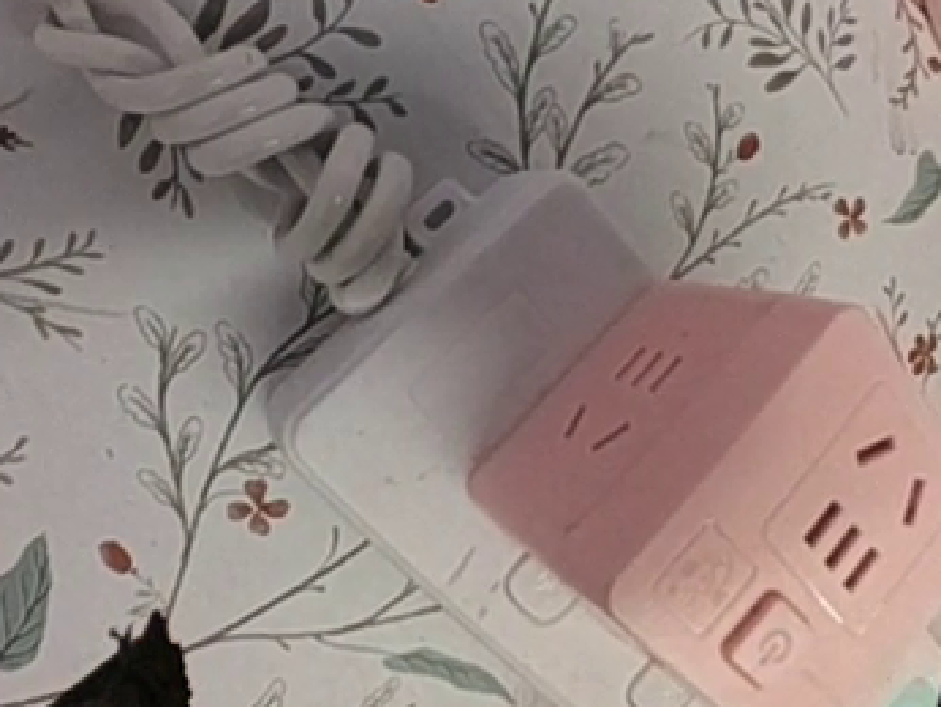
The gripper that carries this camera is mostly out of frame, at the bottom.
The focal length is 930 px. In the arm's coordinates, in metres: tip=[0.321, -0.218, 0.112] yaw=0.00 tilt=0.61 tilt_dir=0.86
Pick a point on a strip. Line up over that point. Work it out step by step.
Strip: pixel (414, 360)
Spot straight below the gripper: (393, 515)
Gap right in the image ≈ 0.005 m
Gap up in the image ≈ 0.029 m
Image right, in the arm's axes = (cos(yaw), sin(yaw)) = (cos(0.00), sin(0.00)) = (1.000, 0.000)
Image up, in the arm's axes = (-sin(yaw), cos(yaw)) = (0.000, 1.000)
Move = gap right × image right + gap up × image up = 0.005 × (1.000, 0.000) + 0.029 × (0.000, 1.000) = (0.005, 0.029) m
New position = tip + move = (0.321, -0.218) + (0.005, 0.029) = (0.326, -0.189) m
Distance to move = √(0.005² + 0.029²) = 0.029 m
Lined up before the move (within 0.02 m)? 0.029 ≥ 0.02, so no
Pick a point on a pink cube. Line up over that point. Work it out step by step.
Pink cube: pixel (749, 501)
Spot straight below the gripper: (393, 515)
Gap right in the image ≈ 0.038 m
Gap up in the image ≈ 0.013 m
Image right, in the arm's axes = (cos(yaw), sin(yaw)) = (cos(0.00), sin(0.00)) = (1.000, 0.000)
Image up, in the arm's axes = (-sin(yaw), cos(yaw)) = (0.000, 1.000)
Move = gap right × image right + gap up × image up = 0.038 × (1.000, 0.000) + 0.013 × (0.000, 1.000) = (0.038, 0.013) m
New position = tip + move = (0.321, -0.218) + (0.038, 0.013) = (0.359, -0.205) m
Distance to move = √(0.038² + 0.013²) = 0.040 m
Lined up before the move (within 0.02 m)? 0.040 ≥ 0.02, so no
